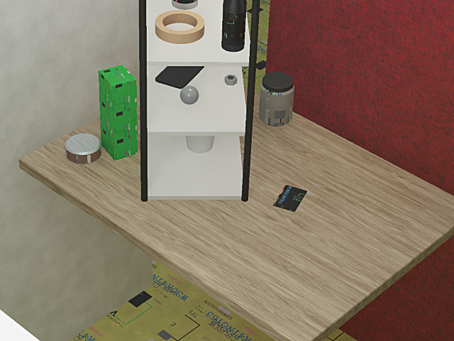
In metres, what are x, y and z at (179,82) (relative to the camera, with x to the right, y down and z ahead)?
(-0.109, -0.203, 2.600)

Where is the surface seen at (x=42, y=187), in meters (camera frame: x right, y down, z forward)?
(-0.504, 0.048, 3.098)

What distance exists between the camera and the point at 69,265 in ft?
10.958

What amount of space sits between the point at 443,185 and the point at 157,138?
80.4 cm

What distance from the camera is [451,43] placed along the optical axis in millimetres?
2796

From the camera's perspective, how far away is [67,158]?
266.7cm

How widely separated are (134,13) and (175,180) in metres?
0.658

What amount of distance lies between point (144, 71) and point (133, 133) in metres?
0.335

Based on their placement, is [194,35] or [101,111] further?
[101,111]

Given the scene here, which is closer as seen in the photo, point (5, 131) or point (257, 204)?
point (257, 204)

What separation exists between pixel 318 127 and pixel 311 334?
0.727 metres

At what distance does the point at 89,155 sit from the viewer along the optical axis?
2644 mm

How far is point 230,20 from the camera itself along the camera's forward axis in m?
2.345

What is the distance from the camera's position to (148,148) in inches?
106.37

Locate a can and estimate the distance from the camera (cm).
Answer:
(83, 148), 265.0 cm

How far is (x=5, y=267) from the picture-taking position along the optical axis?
312.5cm

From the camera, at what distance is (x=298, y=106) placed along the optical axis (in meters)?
3.277

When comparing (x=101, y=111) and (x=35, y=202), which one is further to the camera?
(x=35, y=202)

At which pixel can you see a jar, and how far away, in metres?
(276, 99), 2.761 metres
